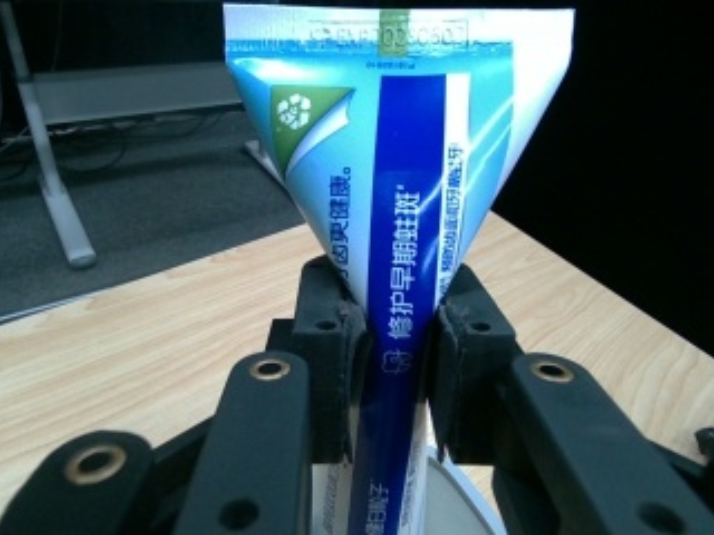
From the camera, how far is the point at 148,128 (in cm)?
191.7

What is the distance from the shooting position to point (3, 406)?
327 mm

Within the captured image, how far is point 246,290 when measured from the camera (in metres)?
0.451

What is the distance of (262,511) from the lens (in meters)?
0.047

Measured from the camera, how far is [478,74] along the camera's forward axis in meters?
0.079

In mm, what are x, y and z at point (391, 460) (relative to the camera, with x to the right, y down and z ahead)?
(7, 37, 94)

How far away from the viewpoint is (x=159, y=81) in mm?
1472

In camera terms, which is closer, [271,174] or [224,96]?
[224,96]

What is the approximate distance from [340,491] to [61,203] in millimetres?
1620

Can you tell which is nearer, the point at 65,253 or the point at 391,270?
the point at 391,270

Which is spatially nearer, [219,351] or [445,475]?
[445,475]

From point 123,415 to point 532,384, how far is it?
342 mm

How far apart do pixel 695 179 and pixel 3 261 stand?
5.034ft

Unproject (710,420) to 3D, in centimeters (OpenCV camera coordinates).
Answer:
(30.2, 13.1, 42.6)

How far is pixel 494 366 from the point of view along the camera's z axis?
0.078 metres

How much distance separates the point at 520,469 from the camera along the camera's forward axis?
0.072 metres

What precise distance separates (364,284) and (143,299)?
38.7cm

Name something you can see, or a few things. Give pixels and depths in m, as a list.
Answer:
- tube [398, 212]: 0.082 m
